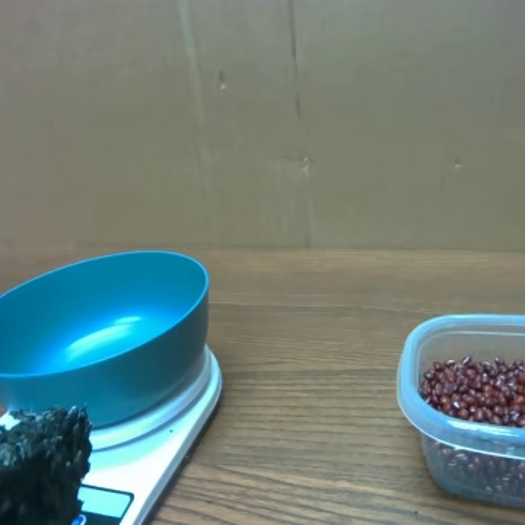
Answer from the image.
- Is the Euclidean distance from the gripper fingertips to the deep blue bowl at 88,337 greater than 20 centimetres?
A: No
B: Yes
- B: Yes
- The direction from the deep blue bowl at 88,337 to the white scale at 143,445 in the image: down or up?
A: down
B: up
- A: down
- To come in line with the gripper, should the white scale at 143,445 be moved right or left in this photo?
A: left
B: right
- B: right
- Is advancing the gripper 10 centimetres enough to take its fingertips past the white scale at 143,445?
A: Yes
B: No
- B: No
